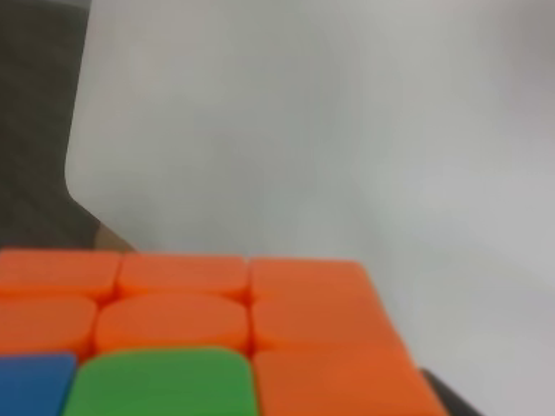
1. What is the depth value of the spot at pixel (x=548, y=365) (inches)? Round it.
15 inches
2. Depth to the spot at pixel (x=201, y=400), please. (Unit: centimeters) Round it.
9 centimeters
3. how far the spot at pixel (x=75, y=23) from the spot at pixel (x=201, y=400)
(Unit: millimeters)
2162 millimeters
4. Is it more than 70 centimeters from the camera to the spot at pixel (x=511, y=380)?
no
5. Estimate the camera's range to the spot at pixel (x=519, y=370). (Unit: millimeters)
384 millimeters
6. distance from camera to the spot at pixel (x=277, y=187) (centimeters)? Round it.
54 centimeters
